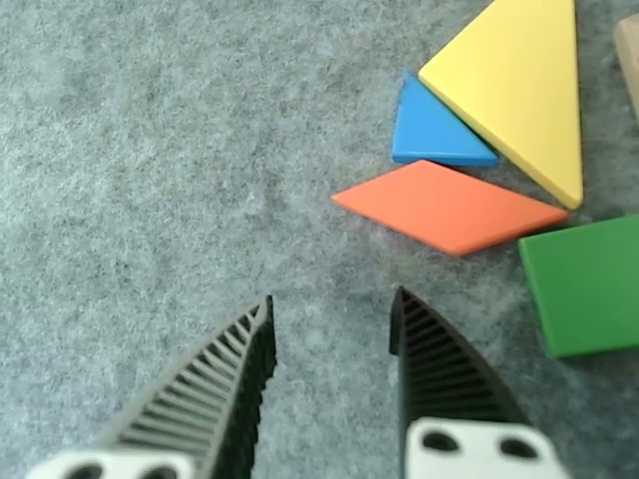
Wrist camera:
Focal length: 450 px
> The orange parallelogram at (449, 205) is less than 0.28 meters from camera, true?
Yes
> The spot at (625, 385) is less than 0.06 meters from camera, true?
No
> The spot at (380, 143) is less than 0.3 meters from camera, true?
Yes
